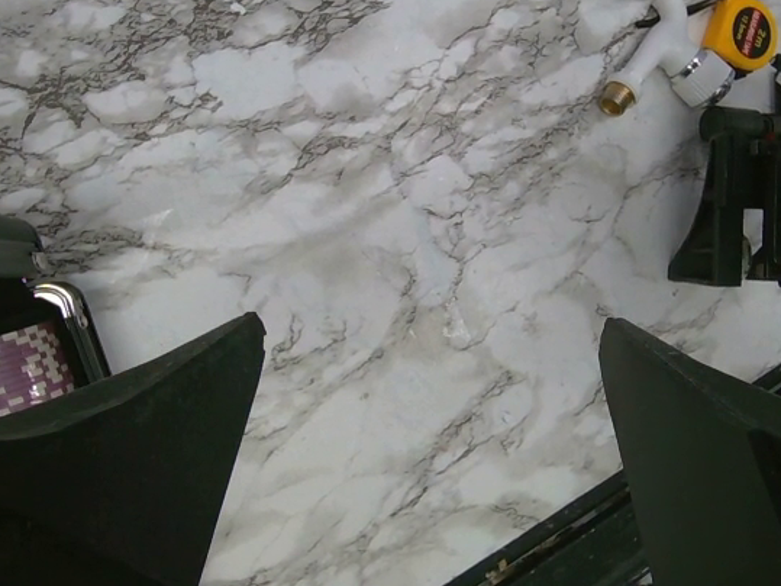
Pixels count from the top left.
- Robot, how far are your fingertips from the yellow tape measure at pixel (742, 36)?
- 0.417 m
